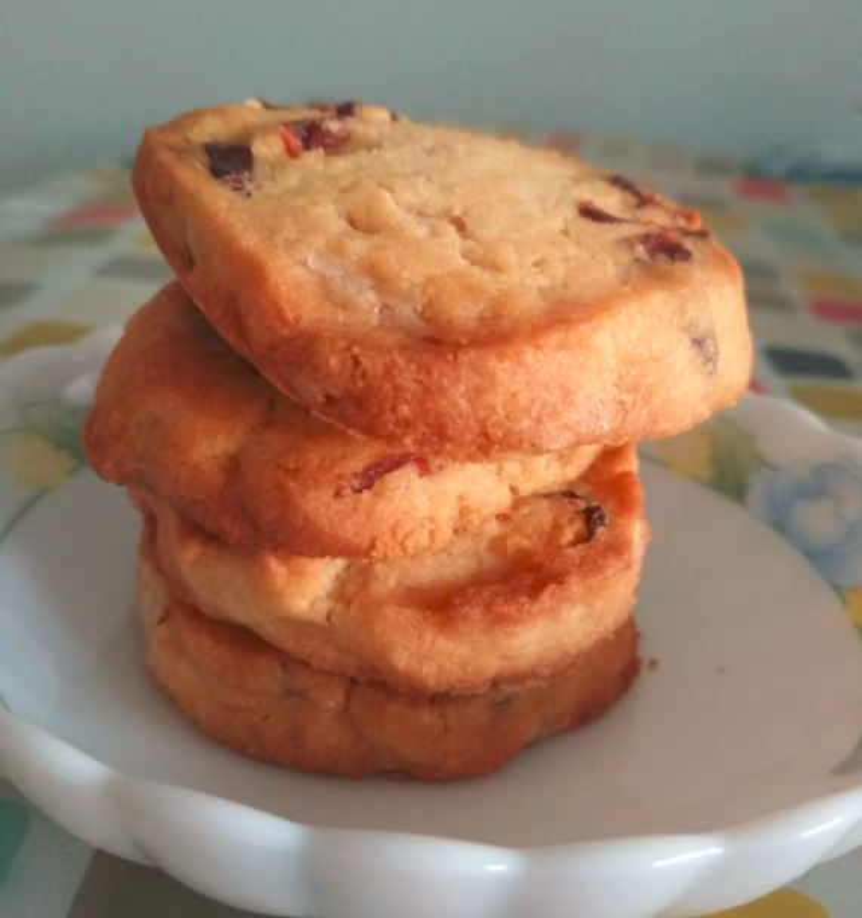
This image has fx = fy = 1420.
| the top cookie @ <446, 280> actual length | 2.3 inches |
